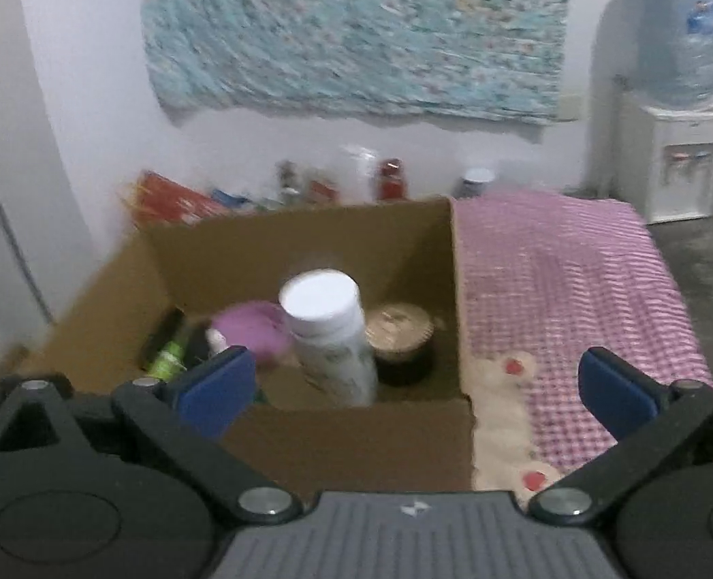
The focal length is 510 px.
[request] How far does the spot at pixel (315, 254) sit from the spot at pixel (639, 36)? Measure in centimeters.
[reply] 122.4 cm.
[request] distance camera the spot at pixel (315, 254)
Measure in centimeters.
[reply] 51.1 cm.
[request] Which one is more in the foreground, the spot at pixel (324, 374) or the spot at pixel (639, 36)?
[reply] The spot at pixel (324, 374).
[request] Identify whichever of the spot at pixel (704, 178) and the spot at pixel (173, 80) lies farther from the camera.
[reply] The spot at pixel (173, 80).
[request] How much distance separates the camera from the spot at pixel (656, 159)? Measure in centimeters.
[reply] 116.6 cm.
